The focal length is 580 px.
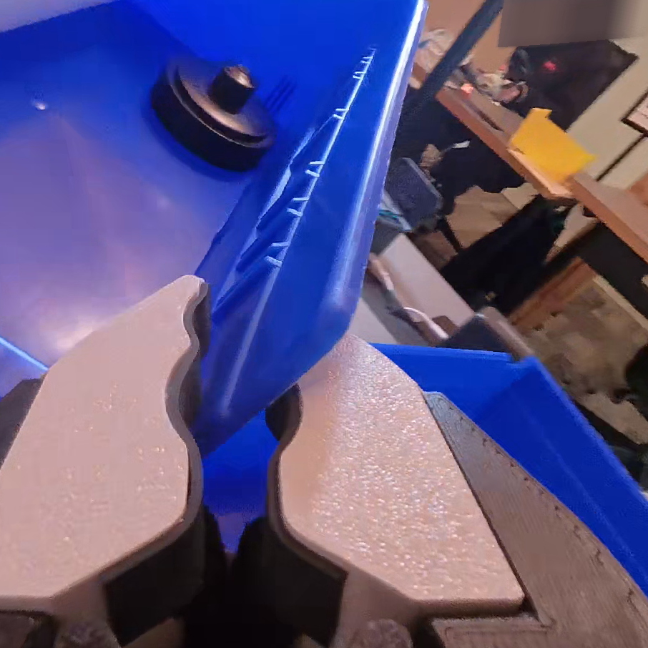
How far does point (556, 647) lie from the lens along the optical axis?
0.065 m

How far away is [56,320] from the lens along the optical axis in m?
0.175

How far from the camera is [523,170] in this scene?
1.651m

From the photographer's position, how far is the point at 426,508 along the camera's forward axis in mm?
78

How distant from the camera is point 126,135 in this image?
0.803 ft

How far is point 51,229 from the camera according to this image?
0.193m

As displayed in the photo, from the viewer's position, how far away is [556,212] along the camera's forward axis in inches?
87.88

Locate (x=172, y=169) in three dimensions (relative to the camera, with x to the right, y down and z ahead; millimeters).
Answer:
(-70, -70, 251)

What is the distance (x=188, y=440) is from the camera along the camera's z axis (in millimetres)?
84

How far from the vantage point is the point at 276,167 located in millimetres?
280
